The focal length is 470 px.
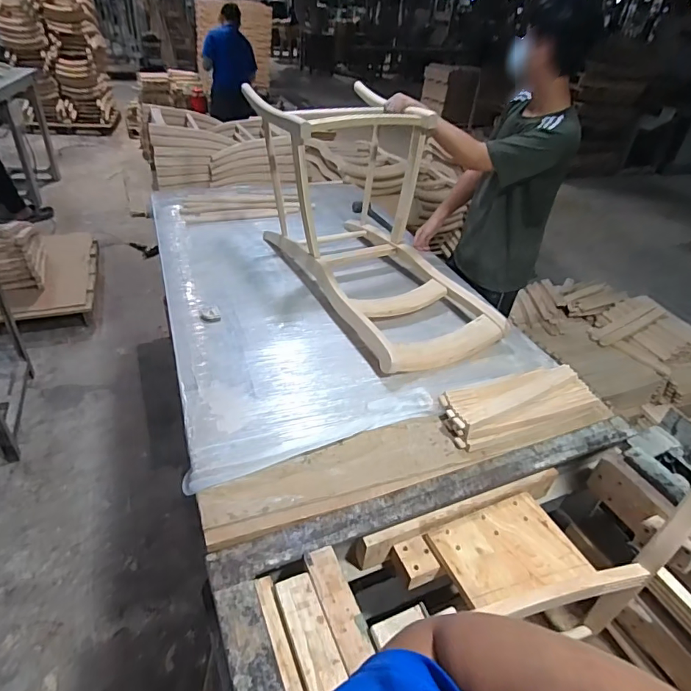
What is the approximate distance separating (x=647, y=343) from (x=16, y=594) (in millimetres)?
2681

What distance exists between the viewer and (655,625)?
0.945m

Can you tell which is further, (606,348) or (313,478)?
(606,348)

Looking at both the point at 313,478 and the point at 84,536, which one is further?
the point at 84,536

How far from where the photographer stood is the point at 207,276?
1.573 meters

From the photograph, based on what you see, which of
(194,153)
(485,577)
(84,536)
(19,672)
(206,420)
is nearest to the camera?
(485,577)

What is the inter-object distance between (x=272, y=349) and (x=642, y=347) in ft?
6.086

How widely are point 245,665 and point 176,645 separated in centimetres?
93.5

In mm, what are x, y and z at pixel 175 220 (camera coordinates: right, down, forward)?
(-689, -507, 1893)

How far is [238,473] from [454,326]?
81.2cm

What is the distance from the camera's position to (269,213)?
6.311ft

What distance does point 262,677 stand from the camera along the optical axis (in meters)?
0.617

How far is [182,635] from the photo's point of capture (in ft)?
4.544

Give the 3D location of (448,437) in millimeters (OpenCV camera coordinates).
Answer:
(234, 210, 1066)

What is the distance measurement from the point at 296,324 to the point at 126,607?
1.016 metres

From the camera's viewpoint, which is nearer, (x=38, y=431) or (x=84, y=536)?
(x=84, y=536)

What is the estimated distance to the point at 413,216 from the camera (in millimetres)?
2635

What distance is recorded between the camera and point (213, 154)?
222.8cm

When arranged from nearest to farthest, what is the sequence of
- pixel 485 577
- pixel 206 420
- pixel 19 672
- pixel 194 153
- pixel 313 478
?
1. pixel 485 577
2. pixel 313 478
3. pixel 206 420
4. pixel 19 672
5. pixel 194 153

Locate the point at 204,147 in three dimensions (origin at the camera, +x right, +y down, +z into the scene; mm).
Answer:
(-665, -936, 2209)

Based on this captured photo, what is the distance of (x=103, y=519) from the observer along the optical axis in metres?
1.662

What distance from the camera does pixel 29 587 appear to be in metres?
1.461

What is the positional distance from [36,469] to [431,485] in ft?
5.383
